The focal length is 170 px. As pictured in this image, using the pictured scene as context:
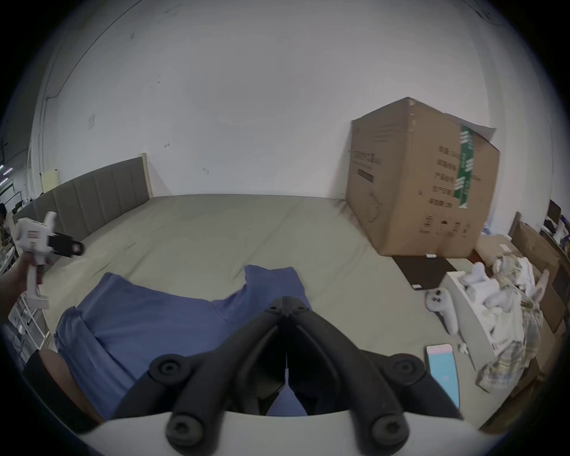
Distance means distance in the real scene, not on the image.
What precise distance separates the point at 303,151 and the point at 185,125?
0.832m

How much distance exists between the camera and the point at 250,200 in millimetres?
960

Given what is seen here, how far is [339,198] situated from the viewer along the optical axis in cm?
105.4

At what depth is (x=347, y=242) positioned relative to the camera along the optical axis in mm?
574

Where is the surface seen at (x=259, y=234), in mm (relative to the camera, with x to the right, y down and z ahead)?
(-91, 23, 609)

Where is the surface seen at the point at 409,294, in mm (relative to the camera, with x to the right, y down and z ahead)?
(326, 174, 345)

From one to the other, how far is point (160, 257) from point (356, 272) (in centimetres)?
60.5

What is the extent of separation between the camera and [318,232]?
2.083 feet

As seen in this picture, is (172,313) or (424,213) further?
(424,213)

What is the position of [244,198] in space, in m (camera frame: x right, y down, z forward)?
(-0.242, -0.178, 0.994)

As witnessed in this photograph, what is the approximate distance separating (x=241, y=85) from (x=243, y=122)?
0.255 metres

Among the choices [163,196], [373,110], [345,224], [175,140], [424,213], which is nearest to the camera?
[424,213]

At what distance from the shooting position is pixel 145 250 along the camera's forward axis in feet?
1.578

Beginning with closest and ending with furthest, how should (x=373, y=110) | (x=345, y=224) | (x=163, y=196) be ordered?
(x=345, y=224) < (x=373, y=110) < (x=163, y=196)

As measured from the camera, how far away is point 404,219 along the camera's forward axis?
443 millimetres

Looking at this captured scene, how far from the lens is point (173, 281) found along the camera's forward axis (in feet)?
1.223

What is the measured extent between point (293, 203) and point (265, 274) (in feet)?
1.885

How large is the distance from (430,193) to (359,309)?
1.330 feet

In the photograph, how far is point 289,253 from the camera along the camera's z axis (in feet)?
1.680

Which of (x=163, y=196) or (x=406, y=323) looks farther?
(x=163, y=196)

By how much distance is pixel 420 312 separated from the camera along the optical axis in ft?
0.949

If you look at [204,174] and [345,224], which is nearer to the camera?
[345,224]

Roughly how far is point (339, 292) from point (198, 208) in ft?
2.642
